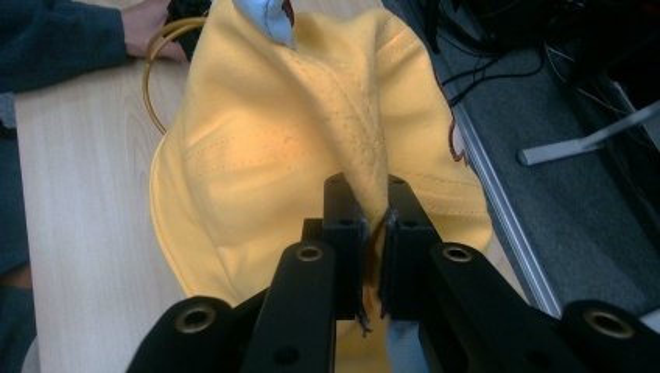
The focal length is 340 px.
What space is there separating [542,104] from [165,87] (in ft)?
5.601

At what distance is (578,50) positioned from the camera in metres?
1.764

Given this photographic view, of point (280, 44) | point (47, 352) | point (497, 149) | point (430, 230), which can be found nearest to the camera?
point (430, 230)

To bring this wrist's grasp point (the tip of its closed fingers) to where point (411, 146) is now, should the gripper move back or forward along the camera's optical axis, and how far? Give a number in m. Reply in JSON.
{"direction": "forward", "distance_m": 0.038}

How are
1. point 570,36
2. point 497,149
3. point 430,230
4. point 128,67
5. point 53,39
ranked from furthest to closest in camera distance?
point 570,36 → point 497,149 → point 128,67 → point 53,39 → point 430,230

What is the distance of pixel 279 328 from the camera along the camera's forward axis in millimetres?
53

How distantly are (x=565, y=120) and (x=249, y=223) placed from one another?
191.5 cm

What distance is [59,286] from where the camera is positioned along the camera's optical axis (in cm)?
37.2

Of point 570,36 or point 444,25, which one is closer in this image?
point 444,25

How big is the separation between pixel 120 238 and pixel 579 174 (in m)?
1.769

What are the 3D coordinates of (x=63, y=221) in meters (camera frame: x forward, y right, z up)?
(0.395, -0.313, -0.040)

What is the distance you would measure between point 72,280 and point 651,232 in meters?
2.053

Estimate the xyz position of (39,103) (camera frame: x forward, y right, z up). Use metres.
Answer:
(0.434, -0.374, 0.109)

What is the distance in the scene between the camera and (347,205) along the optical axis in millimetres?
91

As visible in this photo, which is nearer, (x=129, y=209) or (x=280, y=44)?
(x=280, y=44)

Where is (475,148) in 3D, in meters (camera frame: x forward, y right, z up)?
(1.406, 0.613, 0.163)

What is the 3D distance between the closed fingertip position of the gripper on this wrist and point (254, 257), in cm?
5.4

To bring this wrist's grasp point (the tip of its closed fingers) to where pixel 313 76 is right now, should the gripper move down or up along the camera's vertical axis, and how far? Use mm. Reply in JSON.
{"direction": "up", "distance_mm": 40}

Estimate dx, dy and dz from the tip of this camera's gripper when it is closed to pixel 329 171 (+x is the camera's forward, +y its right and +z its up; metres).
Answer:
(0.018, -0.009, 0.014)

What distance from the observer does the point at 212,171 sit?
144 mm

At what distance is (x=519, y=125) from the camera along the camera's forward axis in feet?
4.981

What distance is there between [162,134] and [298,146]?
395 millimetres

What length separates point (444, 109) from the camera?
15.8 centimetres

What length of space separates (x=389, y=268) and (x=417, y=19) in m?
1.753

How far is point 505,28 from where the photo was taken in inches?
56.69

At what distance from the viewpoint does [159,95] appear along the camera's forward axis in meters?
0.478

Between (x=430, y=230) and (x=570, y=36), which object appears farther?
(x=570, y=36)
